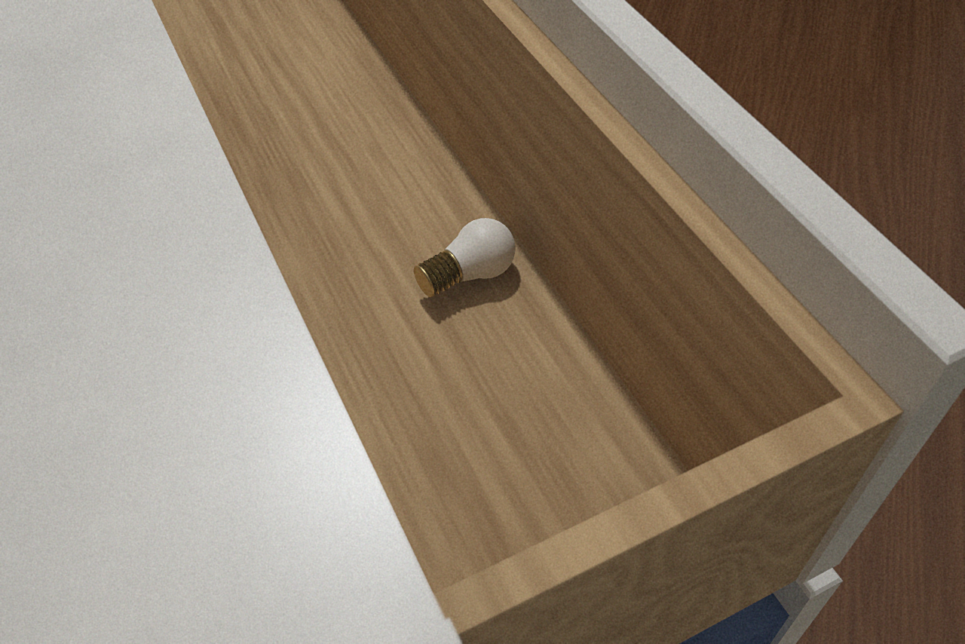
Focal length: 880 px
Measure the straight-line distance from the surface at <522, 581> to the bulb @ <468, 257>. (in inches) Answer: 5.9 in
Which is closer to where the photo was taken from, the bulb @ <468, 257> or the surface at <158, 624>? Answer: the surface at <158, 624>
Check: the surface at <522, 581> nearer than 8.6 in to camera? (yes/no) Answer: yes
Which has more distance from the camera: the surface at <234, 528> or the surface at <641, 175>? Answer: the surface at <641, 175>
Identify the one closer to the camera: the surface at <258, 433> or the surface at <71, 180>. Answer: the surface at <258, 433>
Could you estimate how far the surface at <652, 611> is from the camera in inches? Answer: 7.5 in
Work out how far the surface at <158, 624> is from the surface at <652, 611>. (in inches) Answer: 4.5 in
need distance the surface at <71, 180> to the surface at <234, 528>
(in inches) Answer: 3.2 in
